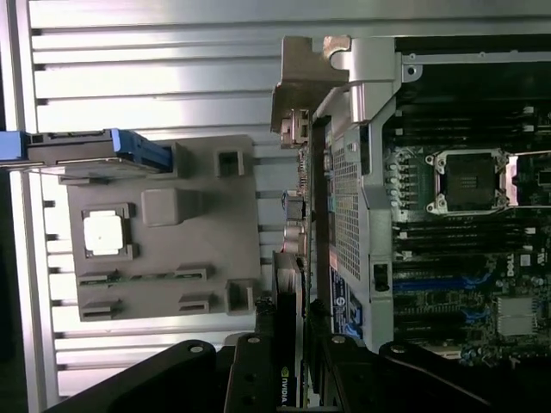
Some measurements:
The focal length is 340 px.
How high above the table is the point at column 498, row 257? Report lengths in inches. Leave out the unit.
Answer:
0.6
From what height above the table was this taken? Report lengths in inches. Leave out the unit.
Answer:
15.9
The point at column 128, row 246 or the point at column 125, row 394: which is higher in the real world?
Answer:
point at column 125, row 394
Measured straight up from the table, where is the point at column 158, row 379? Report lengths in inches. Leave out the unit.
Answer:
12.6
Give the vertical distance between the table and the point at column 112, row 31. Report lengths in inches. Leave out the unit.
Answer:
0.0
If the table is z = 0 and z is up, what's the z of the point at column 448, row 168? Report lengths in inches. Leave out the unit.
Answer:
0.7
